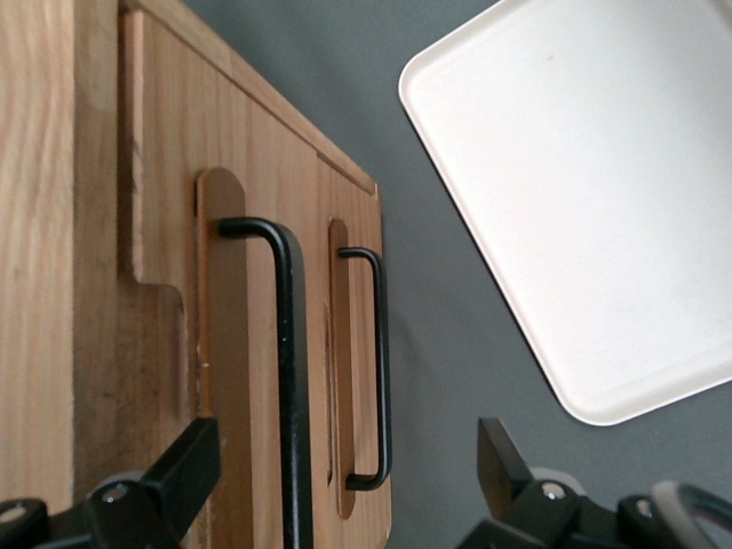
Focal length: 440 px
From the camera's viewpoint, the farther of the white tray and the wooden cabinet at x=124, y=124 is the white tray.
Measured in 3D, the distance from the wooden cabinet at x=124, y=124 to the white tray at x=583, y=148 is 37.5 cm.
